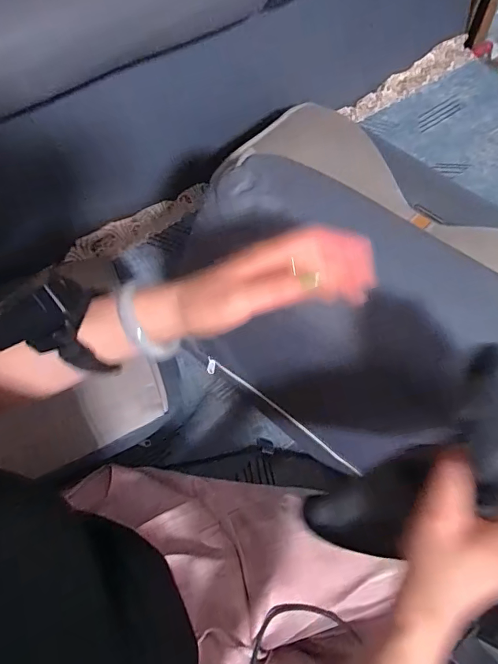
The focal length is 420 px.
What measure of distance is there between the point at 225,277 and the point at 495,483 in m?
0.215

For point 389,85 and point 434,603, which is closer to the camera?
point 434,603

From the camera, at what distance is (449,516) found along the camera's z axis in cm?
24.8

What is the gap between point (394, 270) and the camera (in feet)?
1.321

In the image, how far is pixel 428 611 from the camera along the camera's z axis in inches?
10.13

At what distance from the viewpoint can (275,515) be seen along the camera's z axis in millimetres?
487

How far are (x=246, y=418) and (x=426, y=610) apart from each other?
40.6cm

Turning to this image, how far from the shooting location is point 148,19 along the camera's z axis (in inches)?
20.68

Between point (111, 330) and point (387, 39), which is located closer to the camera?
point (111, 330)

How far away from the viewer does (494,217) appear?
0.596m

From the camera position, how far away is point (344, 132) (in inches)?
25.68

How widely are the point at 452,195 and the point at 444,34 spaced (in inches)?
22.96

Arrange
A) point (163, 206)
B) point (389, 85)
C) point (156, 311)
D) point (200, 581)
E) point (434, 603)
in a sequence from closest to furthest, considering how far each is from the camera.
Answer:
point (434, 603), point (156, 311), point (200, 581), point (163, 206), point (389, 85)

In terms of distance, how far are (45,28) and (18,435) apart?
0.458 metres

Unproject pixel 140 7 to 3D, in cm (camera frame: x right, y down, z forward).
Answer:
(-13.0, -40.2, 51.9)

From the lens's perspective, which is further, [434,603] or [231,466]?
[231,466]

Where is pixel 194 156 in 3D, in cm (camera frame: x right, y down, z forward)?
(-9.5, -32.5, 77.5)

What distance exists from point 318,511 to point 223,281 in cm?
20.6

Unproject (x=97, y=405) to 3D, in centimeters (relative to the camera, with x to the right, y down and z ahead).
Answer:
(-16.6, 8.2, 49.6)

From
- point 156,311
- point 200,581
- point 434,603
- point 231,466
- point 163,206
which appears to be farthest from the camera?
point 163,206

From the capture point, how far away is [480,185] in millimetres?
789

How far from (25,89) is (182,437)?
19.41 inches

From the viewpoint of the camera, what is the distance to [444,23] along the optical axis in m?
0.896
